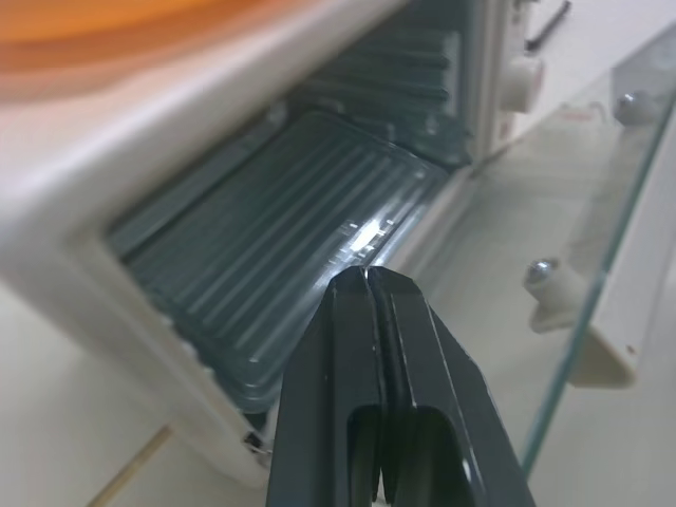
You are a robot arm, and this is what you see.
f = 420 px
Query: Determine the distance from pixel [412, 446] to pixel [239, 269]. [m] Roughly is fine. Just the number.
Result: 0.19
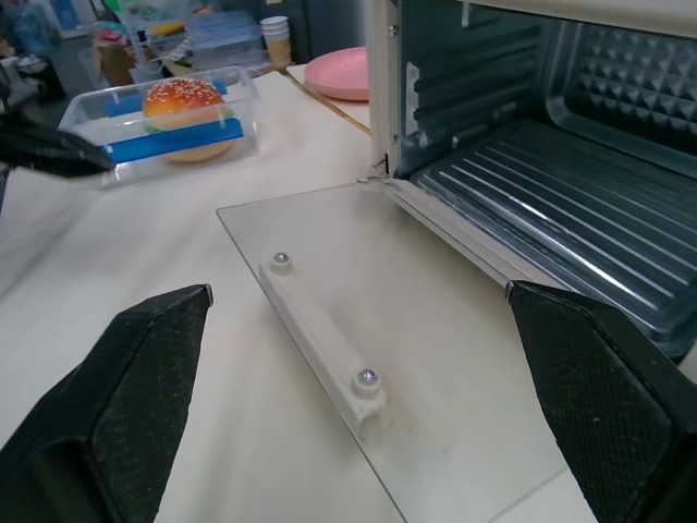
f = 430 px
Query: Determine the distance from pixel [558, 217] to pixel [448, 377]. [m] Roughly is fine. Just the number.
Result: 0.14
